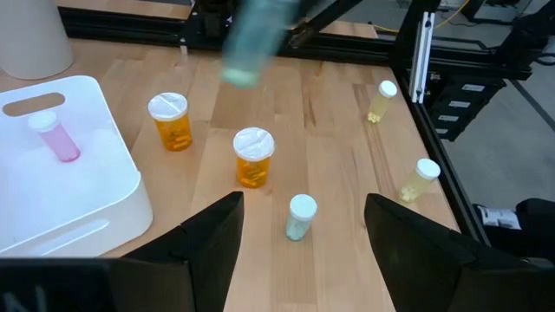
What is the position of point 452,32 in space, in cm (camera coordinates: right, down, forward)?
(161.6, -118.6, 260.8)

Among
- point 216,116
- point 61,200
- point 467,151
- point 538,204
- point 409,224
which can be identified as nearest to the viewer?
point 409,224

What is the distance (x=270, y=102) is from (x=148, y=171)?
21.3 cm

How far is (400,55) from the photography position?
0.553 metres

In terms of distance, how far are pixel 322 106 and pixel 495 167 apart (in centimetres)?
164.2

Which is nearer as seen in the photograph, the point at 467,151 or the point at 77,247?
the point at 77,247

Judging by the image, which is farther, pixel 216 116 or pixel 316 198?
pixel 216 116

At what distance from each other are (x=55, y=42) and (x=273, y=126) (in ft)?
1.179

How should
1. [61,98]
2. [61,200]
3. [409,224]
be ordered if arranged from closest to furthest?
[409,224]
[61,200]
[61,98]

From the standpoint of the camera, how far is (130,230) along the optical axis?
11.04 inches

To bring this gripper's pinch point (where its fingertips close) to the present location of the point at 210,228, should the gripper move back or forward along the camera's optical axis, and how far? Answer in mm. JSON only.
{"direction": "back", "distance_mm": 35}

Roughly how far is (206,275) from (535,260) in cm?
34.9

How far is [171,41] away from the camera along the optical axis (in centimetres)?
52.1

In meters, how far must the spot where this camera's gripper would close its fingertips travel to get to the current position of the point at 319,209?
0.242

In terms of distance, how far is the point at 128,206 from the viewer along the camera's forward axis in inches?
9.84

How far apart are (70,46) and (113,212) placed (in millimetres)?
383

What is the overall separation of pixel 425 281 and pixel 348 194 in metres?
0.300

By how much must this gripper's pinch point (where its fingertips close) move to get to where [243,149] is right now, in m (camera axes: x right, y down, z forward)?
(-0.050, -0.029, 0.197)

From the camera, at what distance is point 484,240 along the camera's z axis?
33.8cm

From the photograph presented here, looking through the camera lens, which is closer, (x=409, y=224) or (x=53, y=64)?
(x=409, y=224)

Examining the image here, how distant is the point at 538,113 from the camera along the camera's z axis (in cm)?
200.0

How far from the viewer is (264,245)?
0.309 meters

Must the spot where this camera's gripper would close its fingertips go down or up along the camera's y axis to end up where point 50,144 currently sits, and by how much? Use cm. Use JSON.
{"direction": "up", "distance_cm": 3.6}

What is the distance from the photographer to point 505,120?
1.904 m

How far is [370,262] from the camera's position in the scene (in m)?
0.309

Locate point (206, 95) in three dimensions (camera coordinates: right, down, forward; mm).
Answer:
(-119, -102, 455)

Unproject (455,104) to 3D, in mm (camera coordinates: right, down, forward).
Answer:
(396, -123, 628)
